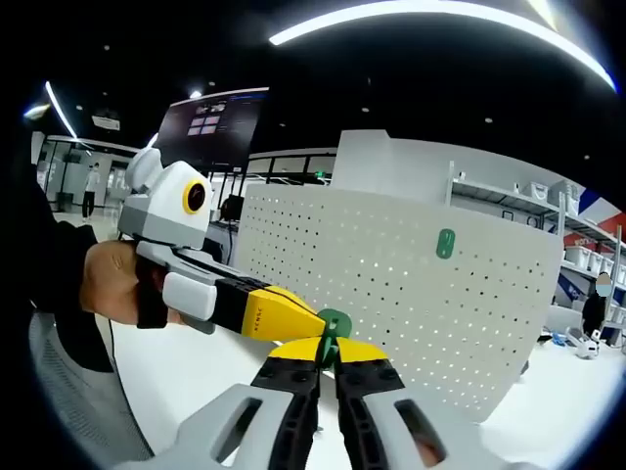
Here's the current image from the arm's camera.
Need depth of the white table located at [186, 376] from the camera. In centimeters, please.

About 25 cm.

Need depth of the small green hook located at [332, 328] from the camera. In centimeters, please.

About 12 cm.

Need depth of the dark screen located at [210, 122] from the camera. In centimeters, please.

About 64 cm.

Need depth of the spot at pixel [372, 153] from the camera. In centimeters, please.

About 278 cm.

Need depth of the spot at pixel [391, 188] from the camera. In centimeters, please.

About 263 cm.

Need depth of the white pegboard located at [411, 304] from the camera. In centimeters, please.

About 29 cm.

